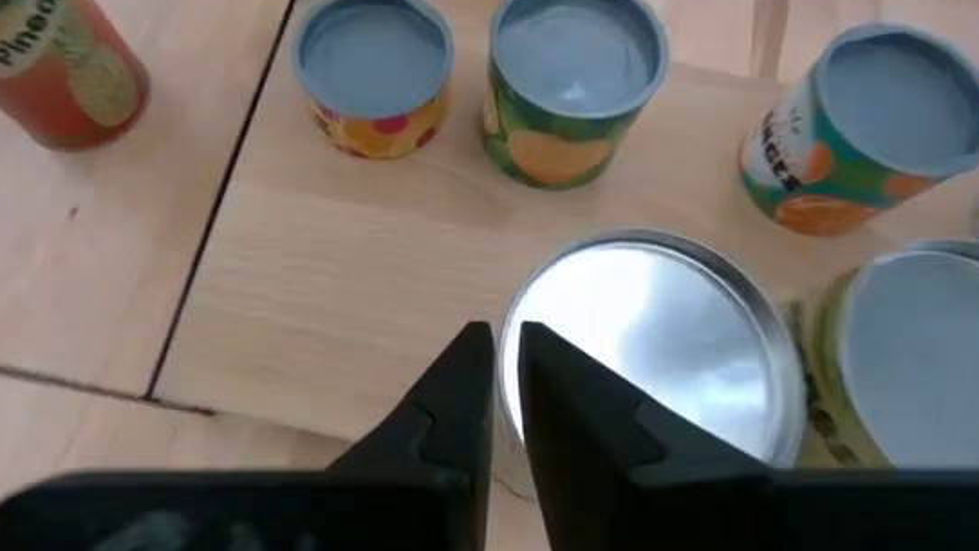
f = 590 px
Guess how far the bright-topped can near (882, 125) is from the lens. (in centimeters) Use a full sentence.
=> In camera coordinates, the bright-topped can near (882, 125) has a depth of 21.0 cm.
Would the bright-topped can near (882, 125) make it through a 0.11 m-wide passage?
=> Yep.
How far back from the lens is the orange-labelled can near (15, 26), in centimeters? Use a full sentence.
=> In this image, the depth of the orange-labelled can near (15, 26) is roughly 22.4 cm.
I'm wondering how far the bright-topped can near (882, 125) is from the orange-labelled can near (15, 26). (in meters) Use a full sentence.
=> The vector from the orange-labelled can near (15, 26) to the bright-topped can near (882, 125) has a length of 0.325 m.
